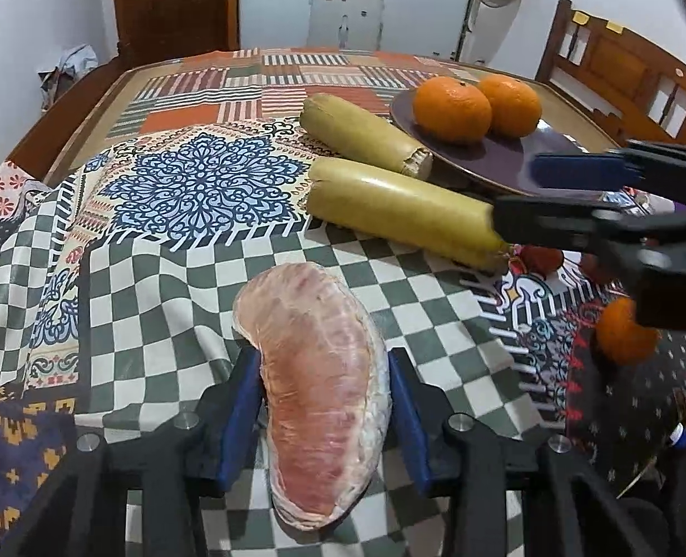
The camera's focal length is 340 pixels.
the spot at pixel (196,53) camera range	78.1 inches
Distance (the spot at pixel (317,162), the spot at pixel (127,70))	49.7 inches
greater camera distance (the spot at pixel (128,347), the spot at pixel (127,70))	the spot at pixel (127,70)
